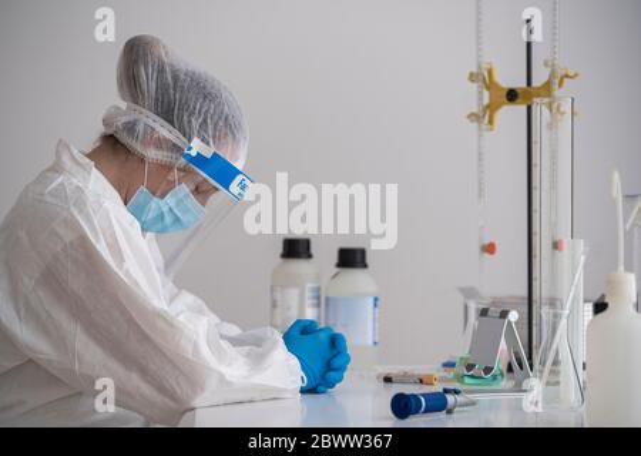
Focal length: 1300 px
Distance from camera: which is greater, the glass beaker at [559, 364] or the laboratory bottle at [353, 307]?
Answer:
The laboratory bottle.
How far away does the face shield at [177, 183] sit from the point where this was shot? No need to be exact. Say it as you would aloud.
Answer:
Two hundred nine centimetres.
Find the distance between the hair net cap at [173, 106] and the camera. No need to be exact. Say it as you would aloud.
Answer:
Two hundred eight centimetres.
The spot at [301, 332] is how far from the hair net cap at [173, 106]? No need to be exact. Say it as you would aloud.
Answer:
Forty-two centimetres.
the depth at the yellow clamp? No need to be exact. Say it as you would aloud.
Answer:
Two hundred twenty-three centimetres.
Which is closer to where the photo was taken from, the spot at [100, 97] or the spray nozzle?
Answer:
The spray nozzle.
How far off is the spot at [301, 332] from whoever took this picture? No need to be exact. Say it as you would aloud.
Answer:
Two hundred eight centimetres.
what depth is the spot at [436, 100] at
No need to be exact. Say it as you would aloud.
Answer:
Two hundred eighty centimetres.
